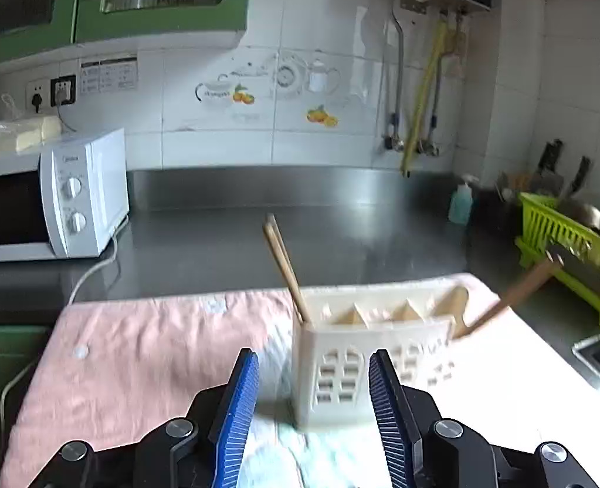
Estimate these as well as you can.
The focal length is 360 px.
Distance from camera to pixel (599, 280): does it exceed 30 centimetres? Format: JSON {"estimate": true}
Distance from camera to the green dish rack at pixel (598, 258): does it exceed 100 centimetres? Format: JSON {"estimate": false}
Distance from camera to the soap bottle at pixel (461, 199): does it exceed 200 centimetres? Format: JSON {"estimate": false}
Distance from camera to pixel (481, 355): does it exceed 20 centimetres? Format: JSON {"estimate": true}
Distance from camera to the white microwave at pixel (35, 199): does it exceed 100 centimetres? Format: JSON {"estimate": false}
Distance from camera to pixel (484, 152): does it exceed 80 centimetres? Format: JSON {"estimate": true}
